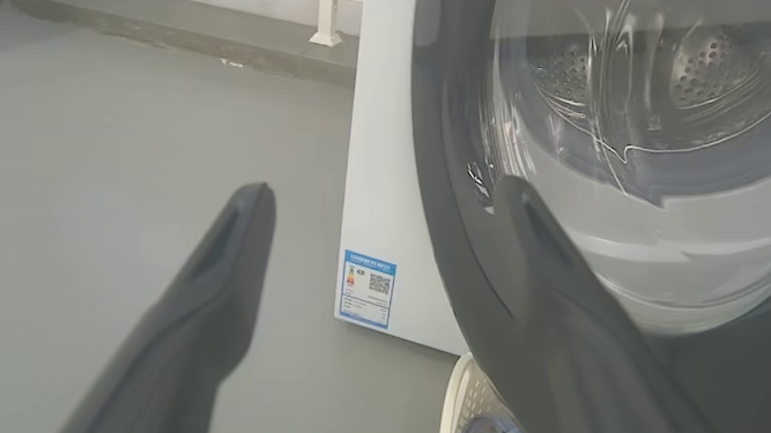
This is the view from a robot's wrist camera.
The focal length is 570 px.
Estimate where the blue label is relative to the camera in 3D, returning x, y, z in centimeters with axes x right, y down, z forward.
(-3.8, 18.7, 70.5)
